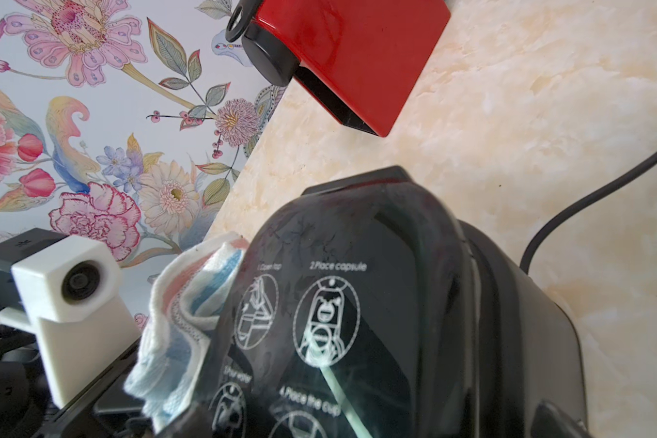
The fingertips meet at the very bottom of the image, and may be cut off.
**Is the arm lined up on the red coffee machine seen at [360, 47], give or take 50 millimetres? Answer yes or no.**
no

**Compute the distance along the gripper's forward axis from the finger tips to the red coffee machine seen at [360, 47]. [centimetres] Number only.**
36.3

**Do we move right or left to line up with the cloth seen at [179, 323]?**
left

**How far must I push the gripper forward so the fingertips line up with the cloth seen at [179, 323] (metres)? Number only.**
0.049

